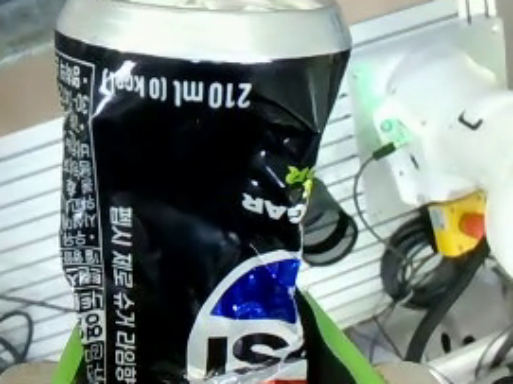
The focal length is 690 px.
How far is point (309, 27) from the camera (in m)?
0.106
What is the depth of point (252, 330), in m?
0.115
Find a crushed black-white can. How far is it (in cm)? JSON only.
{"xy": [194, 169], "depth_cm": 10.7}
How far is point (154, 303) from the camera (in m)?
0.113
